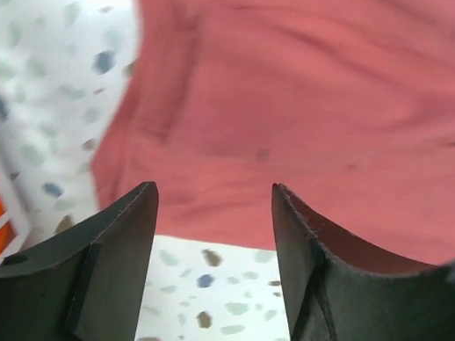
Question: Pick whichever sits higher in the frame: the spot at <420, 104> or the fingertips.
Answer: the spot at <420, 104>

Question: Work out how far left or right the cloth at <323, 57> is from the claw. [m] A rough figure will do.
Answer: 0.07 right

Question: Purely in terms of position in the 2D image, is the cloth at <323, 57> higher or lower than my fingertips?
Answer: higher

